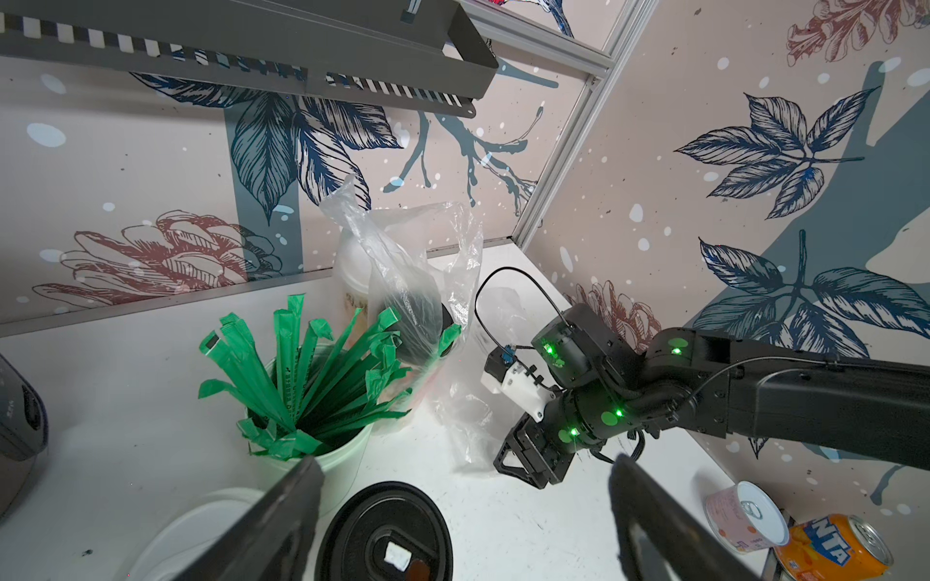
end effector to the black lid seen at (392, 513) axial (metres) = 0.070
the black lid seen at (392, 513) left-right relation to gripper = left
